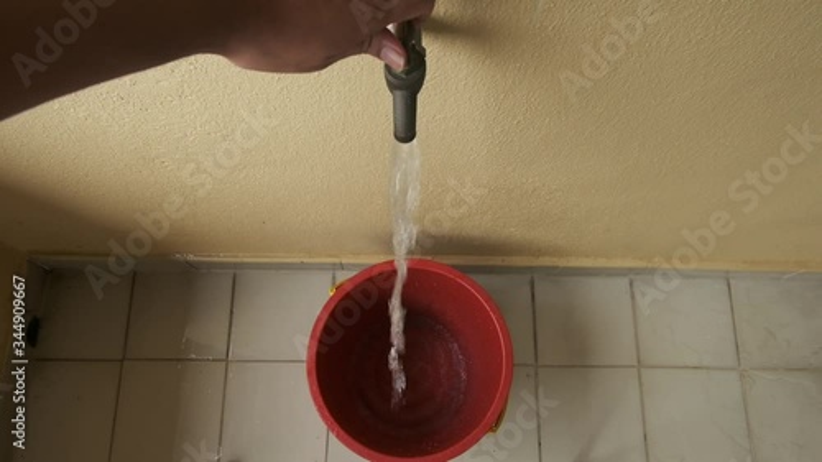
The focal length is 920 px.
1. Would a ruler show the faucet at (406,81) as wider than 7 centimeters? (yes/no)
no
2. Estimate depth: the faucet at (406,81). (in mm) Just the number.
690
